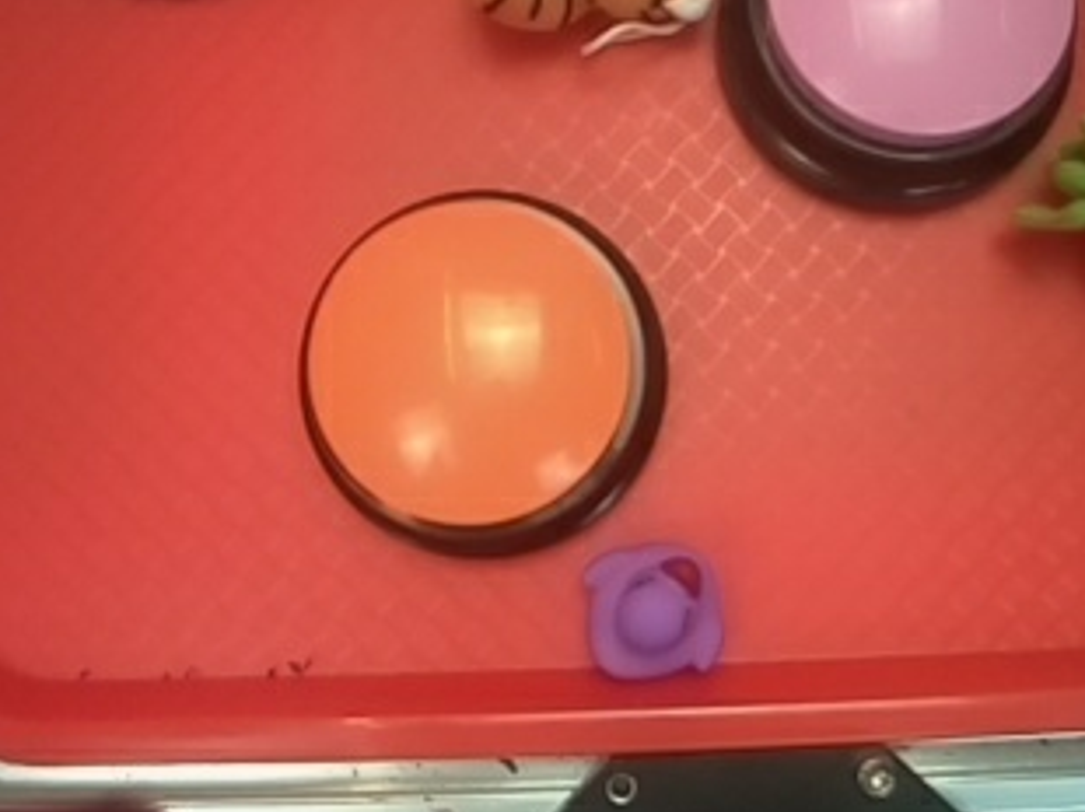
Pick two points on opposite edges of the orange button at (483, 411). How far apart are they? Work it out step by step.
Actual size ≈ 8.2 cm
Opposite edges: (483, 194), (483, 554)
Size in pixels = 554 − 194 = 360 px
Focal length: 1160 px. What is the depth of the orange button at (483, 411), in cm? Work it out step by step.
Depth = focal length × actual size / size in pixels = 1160 × 8.2 / 360 = 26.4 cm
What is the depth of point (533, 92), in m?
0.293
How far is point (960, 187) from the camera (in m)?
0.282
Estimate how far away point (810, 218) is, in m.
0.293
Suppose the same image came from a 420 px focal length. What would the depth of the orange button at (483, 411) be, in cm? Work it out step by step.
Depth = focal length × actual size / size in pixels = 420 × 8.2 / 360 = 9.6 cm
